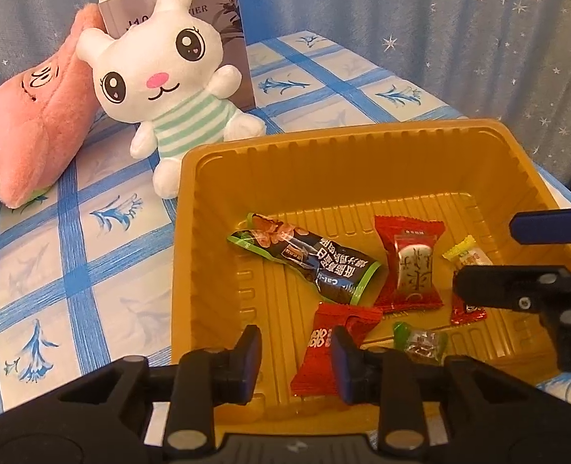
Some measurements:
Query: Is the camera closer to point (97,157) than to point (405,322)?
1: No
2: Yes
Result: 1
Query: What depth does the camera see point (518,398) at?
1: 42 millimeters
2: 67 millimeters
Result: 2
Query: Does point (212,278) appear deeper in the image than point (123,295)?
1: Yes
2: No
Result: 2
Query: camera to point (190,377) distance pls
1: 83 millimeters
2: 54 millimeters
Result: 1
